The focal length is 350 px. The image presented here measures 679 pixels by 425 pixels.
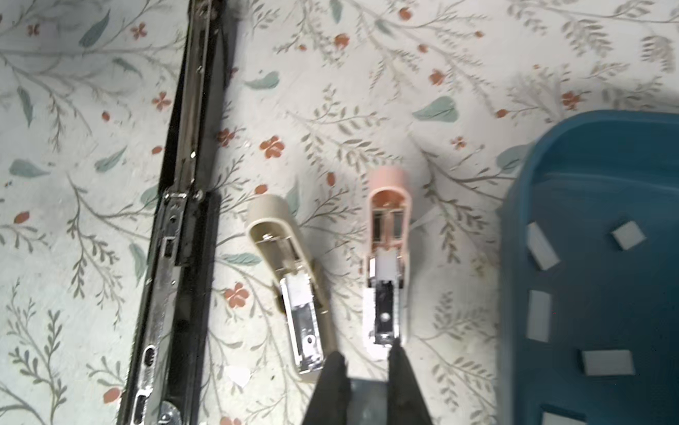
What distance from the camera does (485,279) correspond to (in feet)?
0.73

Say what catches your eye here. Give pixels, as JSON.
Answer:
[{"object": "staple strip", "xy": [368, 400]}]

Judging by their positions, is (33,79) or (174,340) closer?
(174,340)

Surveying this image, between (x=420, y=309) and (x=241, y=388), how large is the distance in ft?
0.39

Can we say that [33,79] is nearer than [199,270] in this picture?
No

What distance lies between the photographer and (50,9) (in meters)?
0.29

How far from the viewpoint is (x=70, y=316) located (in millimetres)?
251

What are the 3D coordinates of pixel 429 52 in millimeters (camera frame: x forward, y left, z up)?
(247, -68, 113)

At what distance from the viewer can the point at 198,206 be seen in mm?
232

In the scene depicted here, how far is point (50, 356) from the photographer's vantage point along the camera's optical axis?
0.25 metres

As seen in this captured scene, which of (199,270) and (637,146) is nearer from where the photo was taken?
(637,146)

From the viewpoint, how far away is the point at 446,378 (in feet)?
0.71

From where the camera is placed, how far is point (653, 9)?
0.757 feet

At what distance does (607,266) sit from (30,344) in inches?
14.65

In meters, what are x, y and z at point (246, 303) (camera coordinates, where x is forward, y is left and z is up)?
(0.239, 0.059, -0.053)

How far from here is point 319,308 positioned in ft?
0.71

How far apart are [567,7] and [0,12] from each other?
1.497 feet

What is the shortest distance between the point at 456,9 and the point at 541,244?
0.573 ft
